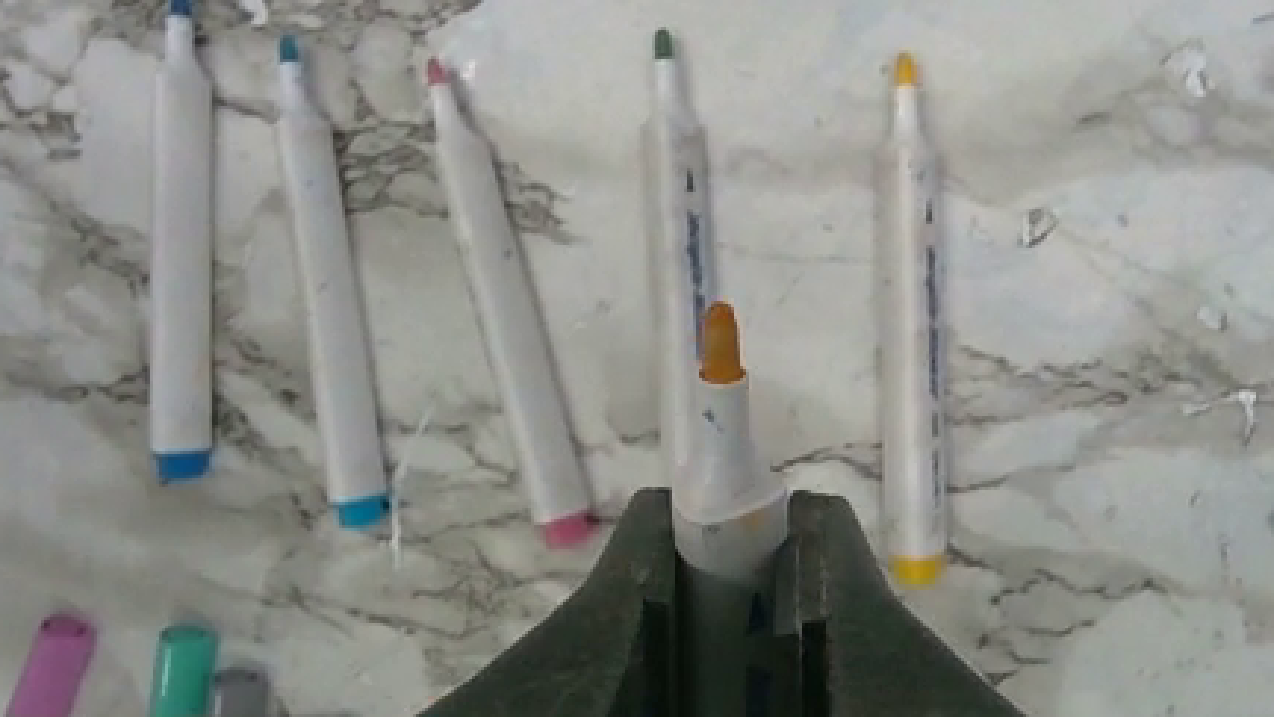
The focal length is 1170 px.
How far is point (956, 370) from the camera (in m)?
0.253
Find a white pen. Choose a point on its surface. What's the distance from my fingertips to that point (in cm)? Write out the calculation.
Where the fingertips would meet: pixel (745, 514), depth ≈ 14.9 cm
White pen: pixel (482, 225), depth ≈ 25.5 cm
Ahead = object depth - fingertip depth = 25.5 - 14.9 = 10.6 cm
Right of the fingertips ≈ -6.3 cm
Down from the fingertips ≈ -5.0 cm
Total distance = √(ahead² + right² + down²) = √(10.6² + (-6.3)² + (-5.0)²) = 13.3 cm
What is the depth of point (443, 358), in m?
0.266
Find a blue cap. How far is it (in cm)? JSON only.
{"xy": [358, 511], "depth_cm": 26.3}
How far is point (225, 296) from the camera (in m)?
0.271
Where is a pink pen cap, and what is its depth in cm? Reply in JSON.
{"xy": [63, 644], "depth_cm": 27.6}
